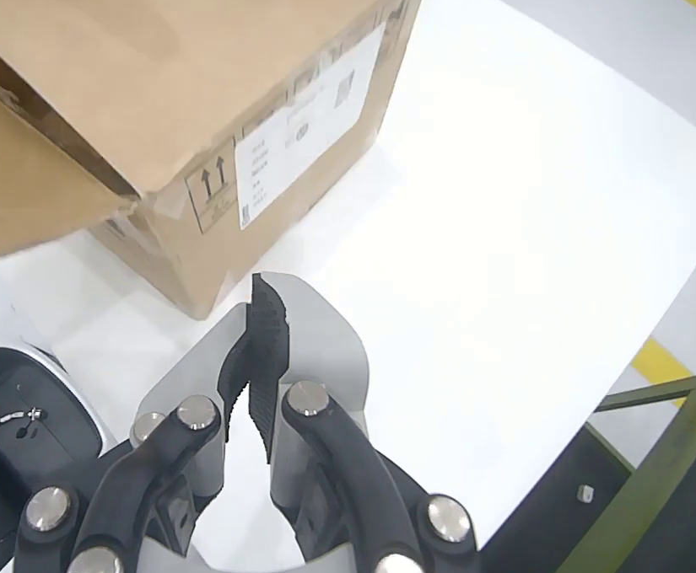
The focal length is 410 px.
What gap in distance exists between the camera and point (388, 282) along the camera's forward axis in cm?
33.3

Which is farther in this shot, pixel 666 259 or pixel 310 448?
pixel 666 259

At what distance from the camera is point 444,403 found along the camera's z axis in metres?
0.304

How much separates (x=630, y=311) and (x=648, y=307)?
0.017m

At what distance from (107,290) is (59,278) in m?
0.044

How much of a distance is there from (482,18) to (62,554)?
1.851ft

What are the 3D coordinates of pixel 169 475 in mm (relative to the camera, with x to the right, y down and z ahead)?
(-33, 36, 68)

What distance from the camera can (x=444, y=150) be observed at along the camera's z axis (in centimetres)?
39.4

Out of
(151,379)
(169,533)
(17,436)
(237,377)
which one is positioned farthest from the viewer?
(17,436)

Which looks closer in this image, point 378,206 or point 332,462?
point 332,462

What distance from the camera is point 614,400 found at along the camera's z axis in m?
0.728

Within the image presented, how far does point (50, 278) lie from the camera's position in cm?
28.4

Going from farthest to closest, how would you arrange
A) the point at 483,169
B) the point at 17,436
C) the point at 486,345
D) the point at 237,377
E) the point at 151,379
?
the point at 17,436 → the point at 483,169 → the point at 486,345 → the point at 151,379 → the point at 237,377

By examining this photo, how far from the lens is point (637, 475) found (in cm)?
53.9

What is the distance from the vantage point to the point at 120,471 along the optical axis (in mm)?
63

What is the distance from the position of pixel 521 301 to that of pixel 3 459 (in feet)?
2.441

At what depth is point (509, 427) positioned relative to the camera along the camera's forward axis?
1.003 feet

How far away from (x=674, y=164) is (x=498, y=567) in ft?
2.218

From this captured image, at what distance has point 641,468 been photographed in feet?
1.784

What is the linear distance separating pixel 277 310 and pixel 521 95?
420mm

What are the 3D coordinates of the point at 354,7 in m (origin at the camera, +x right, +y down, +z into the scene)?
(0.002, -0.128, 0.193)

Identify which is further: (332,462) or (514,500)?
(514,500)

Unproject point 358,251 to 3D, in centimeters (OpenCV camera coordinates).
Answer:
(0.5, -2.6, 33.9)
